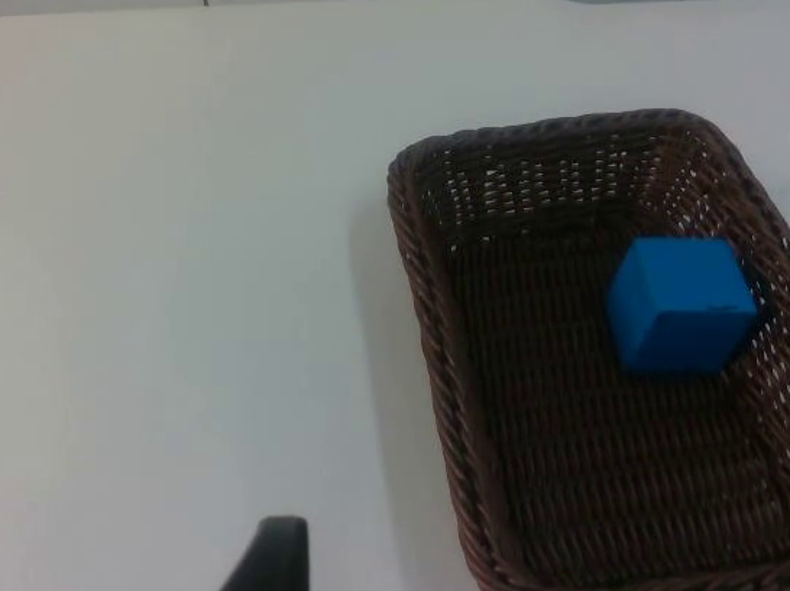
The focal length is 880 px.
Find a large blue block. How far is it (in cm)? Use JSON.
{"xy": [677, 302], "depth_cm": 42.8}
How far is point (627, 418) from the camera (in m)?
0.45
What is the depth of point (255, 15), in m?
0.73
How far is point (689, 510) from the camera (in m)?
0.42
